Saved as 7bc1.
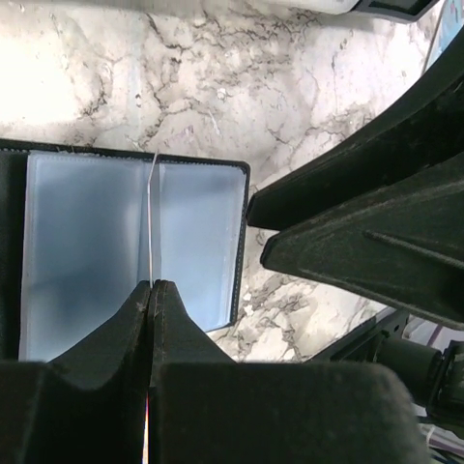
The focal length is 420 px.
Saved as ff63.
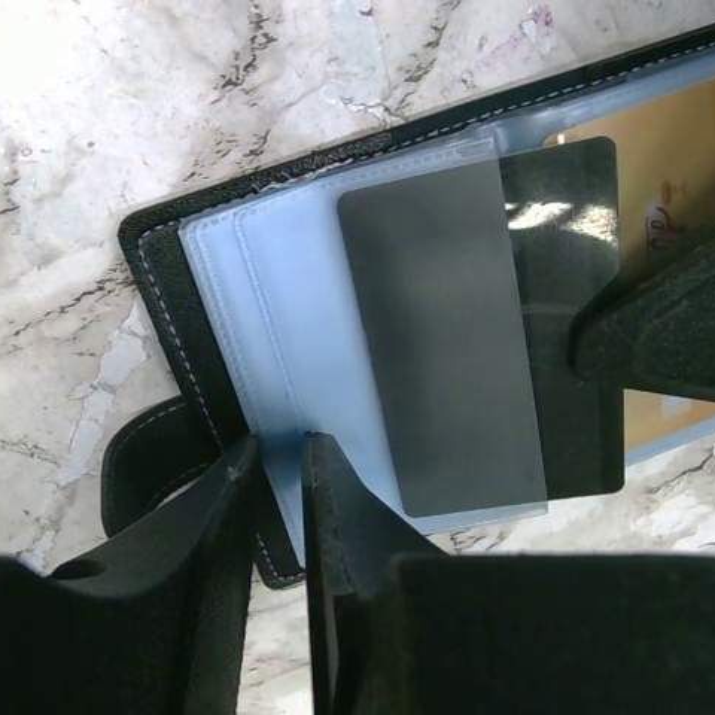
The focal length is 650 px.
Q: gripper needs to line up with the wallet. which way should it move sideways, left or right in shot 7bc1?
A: Left.
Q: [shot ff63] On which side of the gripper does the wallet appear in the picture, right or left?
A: Left.
